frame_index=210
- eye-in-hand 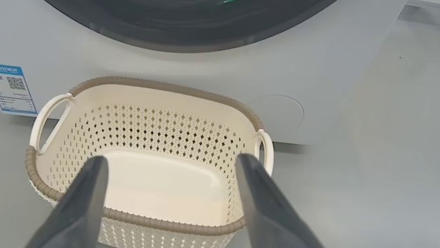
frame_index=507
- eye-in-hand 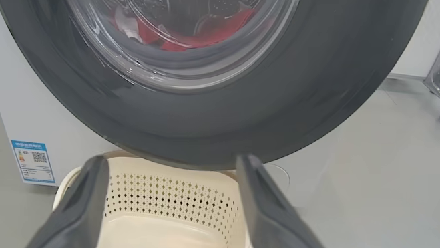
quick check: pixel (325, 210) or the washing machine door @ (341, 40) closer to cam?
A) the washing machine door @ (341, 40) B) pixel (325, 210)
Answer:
A
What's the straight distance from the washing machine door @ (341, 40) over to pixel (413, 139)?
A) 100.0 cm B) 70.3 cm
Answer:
B
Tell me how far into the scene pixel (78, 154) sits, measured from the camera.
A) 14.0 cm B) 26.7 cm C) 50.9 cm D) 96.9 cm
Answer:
C
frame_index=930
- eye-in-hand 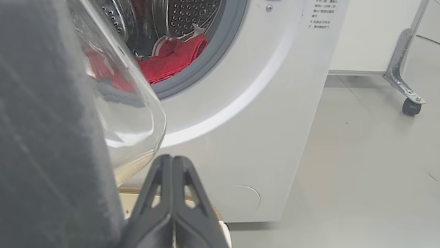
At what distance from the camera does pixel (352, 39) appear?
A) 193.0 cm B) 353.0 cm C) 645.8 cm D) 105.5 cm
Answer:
D
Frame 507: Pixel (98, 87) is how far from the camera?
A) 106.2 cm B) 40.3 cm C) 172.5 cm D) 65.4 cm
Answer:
B
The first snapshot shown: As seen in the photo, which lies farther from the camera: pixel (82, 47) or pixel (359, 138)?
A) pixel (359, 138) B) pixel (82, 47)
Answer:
A
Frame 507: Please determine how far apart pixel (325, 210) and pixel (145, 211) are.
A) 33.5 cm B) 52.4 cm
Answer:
A
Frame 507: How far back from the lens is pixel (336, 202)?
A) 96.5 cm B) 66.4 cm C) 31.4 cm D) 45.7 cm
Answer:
B
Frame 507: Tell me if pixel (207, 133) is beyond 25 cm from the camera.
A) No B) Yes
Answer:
B
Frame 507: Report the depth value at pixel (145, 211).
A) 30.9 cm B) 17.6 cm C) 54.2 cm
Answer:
C
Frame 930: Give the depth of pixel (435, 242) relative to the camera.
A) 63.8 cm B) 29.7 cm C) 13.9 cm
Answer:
A
